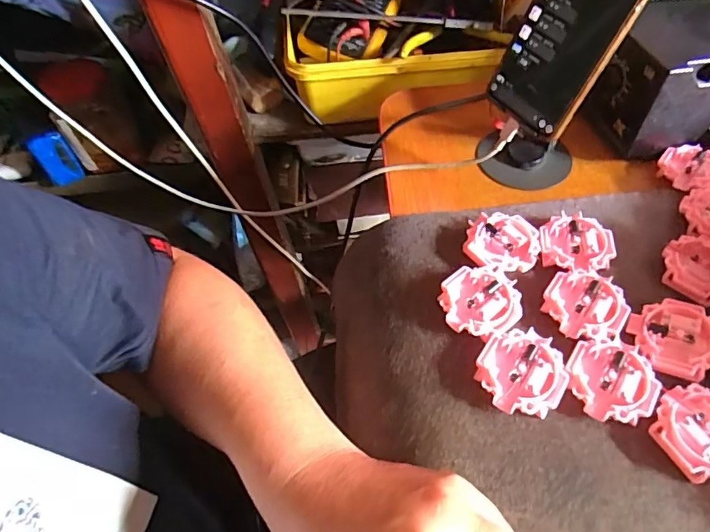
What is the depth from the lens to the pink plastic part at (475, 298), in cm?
32.9
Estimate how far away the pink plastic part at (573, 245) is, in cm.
36.0
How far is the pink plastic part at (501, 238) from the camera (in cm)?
35.8
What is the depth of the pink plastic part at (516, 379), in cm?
30.0
